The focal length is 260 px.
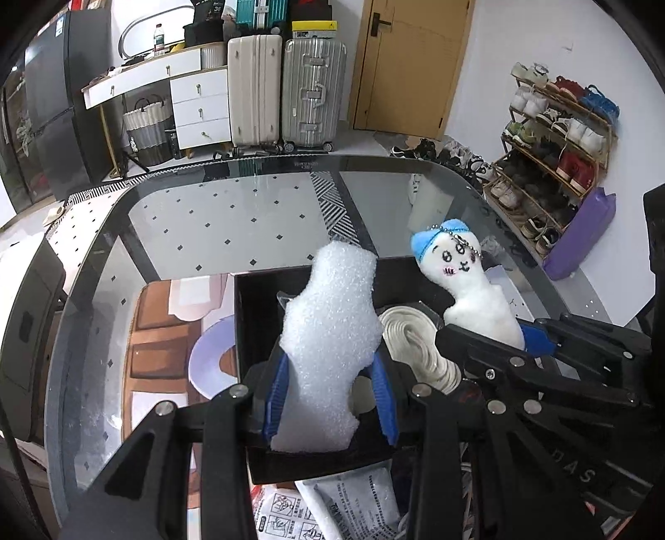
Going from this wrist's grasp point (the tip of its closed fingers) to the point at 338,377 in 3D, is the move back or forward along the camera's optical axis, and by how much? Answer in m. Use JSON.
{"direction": "back", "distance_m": 0.035}

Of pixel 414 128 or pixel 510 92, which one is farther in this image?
pixel 414 128

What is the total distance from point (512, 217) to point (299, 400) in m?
1.673

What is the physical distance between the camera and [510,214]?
1.268m

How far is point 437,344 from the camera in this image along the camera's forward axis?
125mm

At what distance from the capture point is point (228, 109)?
3.754 feet

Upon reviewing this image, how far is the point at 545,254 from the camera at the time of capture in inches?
40.00

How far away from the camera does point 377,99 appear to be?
165.3cm

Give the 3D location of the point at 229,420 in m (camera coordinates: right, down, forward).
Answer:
(-0.029, 0.042, 0.061)

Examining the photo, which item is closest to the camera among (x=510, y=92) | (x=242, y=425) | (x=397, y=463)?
(x=242, y=425)

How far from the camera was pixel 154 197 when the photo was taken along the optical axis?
356 mm

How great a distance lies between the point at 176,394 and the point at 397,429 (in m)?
0.173

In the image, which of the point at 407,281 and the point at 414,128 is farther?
the point at 414,128

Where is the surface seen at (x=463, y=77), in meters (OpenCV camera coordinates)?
(1.128, -1.686, 1.454)

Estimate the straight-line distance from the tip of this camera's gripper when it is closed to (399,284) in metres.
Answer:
0.084

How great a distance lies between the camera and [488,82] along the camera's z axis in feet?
4.061

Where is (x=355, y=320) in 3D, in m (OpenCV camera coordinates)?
(0.010, 0.018, 0.101)

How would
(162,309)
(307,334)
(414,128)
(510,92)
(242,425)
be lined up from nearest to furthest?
(242,425) → (307,334) → (162,309) → (510,92) → (414,128)

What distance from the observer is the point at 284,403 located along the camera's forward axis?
0.275ft

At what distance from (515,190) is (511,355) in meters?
1.690

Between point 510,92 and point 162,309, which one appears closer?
point 162,309

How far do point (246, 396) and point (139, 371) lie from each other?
0.166m

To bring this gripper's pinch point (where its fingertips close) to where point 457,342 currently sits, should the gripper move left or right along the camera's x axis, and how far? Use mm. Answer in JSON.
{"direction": "right", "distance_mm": 64}

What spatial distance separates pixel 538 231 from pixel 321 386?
153.2 centimetres

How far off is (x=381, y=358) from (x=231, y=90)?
1.513 m

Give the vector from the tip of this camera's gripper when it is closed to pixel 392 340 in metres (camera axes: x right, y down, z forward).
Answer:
(0.047, 0.015, 0.056)

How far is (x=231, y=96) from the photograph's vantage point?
1.072 m
